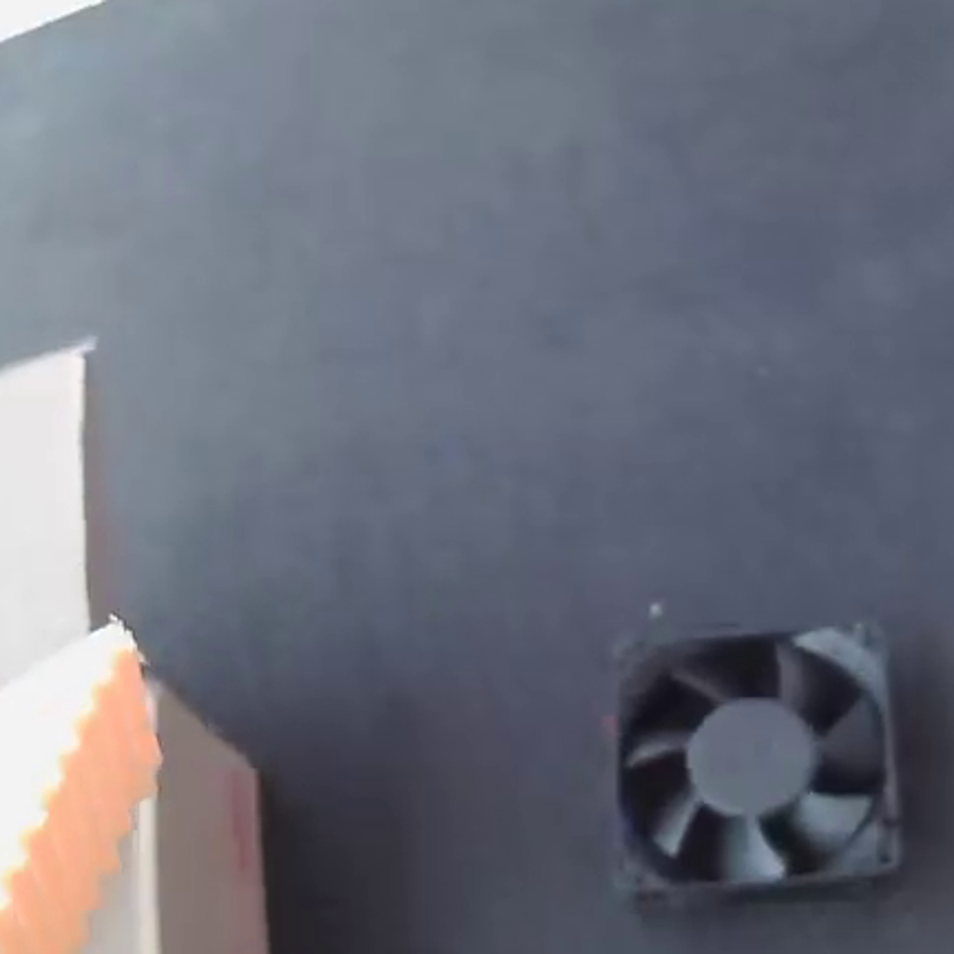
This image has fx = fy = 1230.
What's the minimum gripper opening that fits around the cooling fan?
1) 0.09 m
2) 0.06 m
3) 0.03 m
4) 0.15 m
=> 1
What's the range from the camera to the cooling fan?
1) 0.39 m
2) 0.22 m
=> 1
